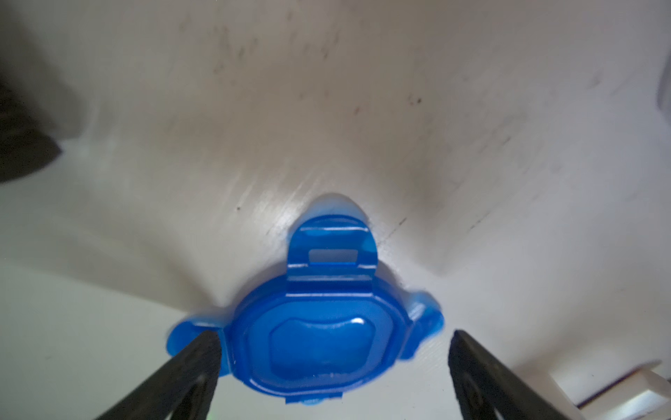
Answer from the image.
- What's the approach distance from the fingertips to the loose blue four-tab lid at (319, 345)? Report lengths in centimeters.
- 0.6 cm.
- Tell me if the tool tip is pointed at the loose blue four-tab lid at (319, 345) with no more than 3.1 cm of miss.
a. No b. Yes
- b
